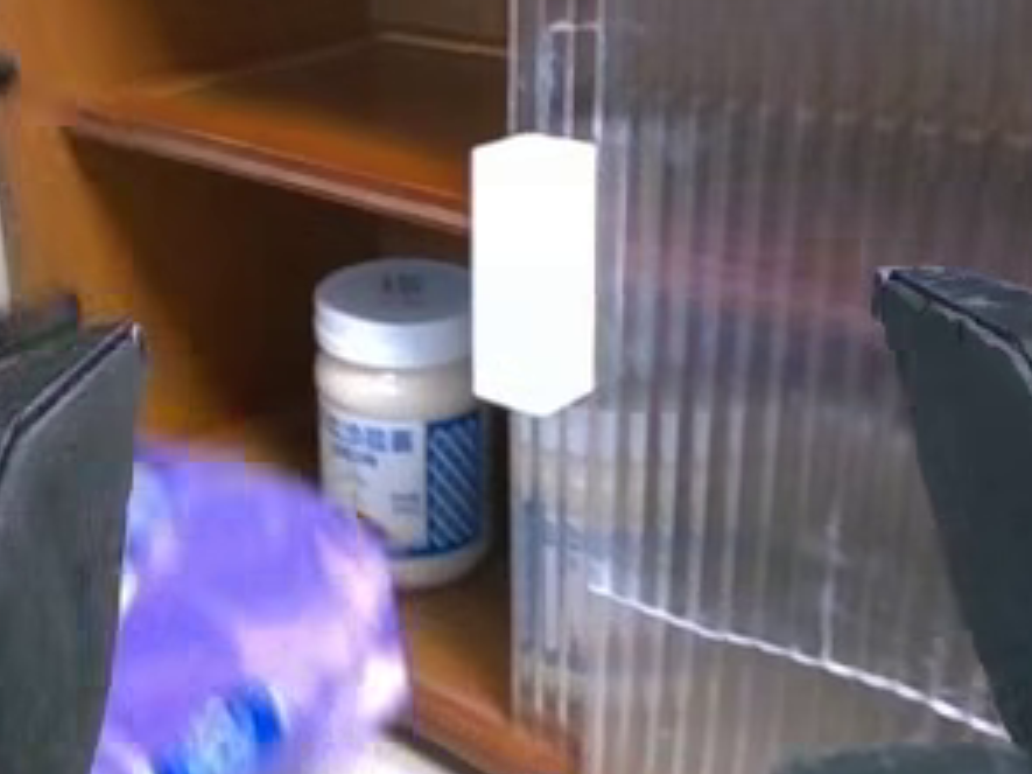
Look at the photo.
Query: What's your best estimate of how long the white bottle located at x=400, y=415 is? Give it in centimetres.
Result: About 9.8 cm
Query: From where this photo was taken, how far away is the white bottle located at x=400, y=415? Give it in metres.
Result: About 0.385 m
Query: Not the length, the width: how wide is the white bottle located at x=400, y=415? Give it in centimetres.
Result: About 4.6 cm
